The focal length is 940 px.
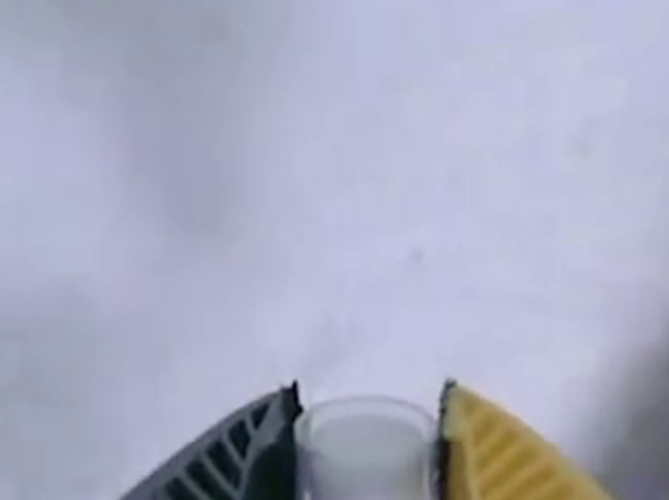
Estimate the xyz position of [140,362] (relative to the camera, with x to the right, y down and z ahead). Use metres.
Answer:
(-0.038, 0.022, 0.184)

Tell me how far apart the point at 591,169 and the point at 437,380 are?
51 mm

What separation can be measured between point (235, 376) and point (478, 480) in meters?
0.080

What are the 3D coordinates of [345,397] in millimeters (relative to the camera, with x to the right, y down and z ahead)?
(2, 29, 186)

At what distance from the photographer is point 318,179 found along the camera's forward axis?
0.173 m

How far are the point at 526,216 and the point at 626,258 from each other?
22mm

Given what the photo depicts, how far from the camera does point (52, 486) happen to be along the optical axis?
19.2cm

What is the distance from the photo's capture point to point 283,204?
174 millimetres

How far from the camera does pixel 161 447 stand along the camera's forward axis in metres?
0.189

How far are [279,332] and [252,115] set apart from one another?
42mm

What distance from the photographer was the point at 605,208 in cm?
17.4

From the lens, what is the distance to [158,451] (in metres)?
0.190

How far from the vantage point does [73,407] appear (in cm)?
18.7

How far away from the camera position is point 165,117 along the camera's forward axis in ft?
0.557

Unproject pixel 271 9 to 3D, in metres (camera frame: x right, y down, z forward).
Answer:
(-0.011, -0.041, 0.164)

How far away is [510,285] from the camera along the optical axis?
0.586 feet

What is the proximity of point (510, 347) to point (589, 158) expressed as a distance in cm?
4.0

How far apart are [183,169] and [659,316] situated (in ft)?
0.314
